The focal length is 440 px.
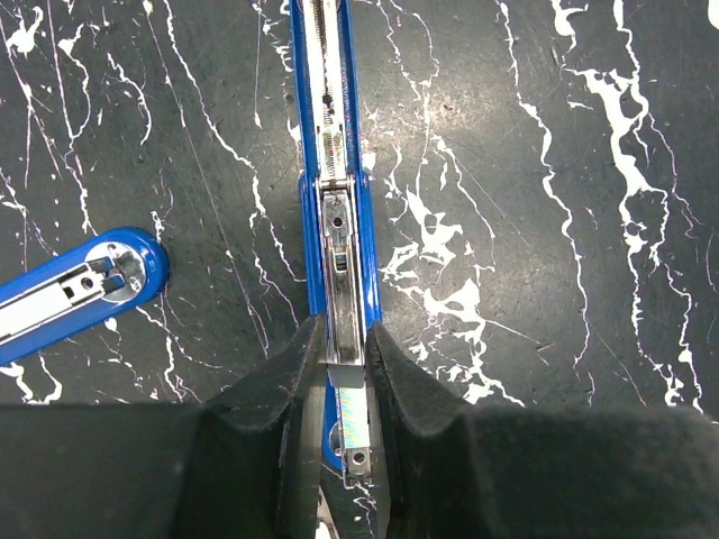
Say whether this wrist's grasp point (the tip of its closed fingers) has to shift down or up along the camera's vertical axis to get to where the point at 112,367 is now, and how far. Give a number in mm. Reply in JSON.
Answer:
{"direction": "down", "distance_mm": 29}

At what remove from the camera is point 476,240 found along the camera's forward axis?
213 mm

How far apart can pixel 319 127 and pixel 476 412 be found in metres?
0.162

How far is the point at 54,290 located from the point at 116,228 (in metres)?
0.039

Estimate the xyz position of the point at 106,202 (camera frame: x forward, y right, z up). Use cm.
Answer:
(20.4, -11.4, 3.2)

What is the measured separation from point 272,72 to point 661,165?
187 mm

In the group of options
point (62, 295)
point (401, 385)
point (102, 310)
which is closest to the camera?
point (401, 385)

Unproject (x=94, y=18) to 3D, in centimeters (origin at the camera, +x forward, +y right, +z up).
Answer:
(18.8, -11.1, 11.0)

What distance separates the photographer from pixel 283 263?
212mm

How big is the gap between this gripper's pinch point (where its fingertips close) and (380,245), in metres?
0.071

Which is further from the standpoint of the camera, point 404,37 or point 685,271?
point 685,271

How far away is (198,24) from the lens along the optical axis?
0.623 feet

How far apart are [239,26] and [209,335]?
0.143 m

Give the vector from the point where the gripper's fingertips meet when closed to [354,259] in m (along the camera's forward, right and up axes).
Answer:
(0.031, 0.003, 0.024)

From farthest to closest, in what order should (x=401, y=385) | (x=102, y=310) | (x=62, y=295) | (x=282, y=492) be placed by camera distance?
(x=102, y=310) → (x=62, y=295) → (x=401, y=385) → (x=282, y=492)

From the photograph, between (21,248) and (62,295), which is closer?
(62,295)

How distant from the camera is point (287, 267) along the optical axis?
0.697 feet

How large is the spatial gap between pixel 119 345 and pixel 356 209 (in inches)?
5.45

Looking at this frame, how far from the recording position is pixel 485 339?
0.223 metres

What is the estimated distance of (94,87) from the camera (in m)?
0.194

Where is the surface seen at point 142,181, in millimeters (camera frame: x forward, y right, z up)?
(203, -97, 42)

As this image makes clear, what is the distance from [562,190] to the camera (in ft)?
0.685

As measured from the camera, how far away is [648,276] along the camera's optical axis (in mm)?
219

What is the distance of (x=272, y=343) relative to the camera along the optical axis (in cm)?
22.0

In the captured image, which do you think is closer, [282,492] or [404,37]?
[282,492]

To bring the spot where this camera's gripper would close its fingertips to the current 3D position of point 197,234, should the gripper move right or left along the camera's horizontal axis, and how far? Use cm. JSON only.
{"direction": "left", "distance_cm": 7.1}

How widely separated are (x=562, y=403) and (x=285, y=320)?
151 mm
